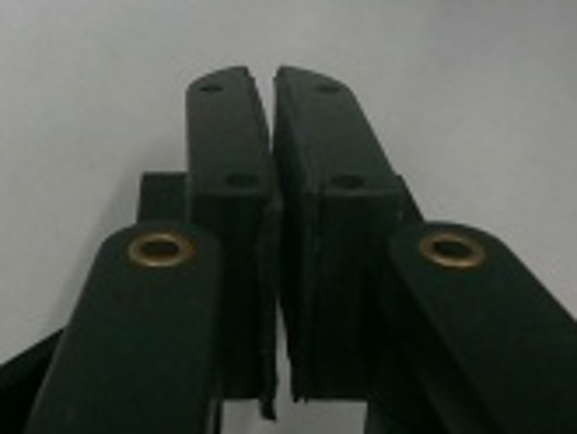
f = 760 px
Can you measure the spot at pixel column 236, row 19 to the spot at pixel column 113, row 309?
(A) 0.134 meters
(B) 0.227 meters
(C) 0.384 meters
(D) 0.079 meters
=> D
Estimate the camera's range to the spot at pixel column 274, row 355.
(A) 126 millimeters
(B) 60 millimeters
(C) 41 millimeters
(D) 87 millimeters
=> D
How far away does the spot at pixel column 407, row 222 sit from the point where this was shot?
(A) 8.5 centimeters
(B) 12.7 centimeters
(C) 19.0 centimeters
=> A
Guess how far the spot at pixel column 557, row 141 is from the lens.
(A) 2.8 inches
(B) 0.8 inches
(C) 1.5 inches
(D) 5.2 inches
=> D
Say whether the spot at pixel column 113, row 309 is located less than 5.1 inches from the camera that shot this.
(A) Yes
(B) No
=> A
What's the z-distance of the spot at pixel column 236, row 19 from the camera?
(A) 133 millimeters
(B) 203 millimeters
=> A
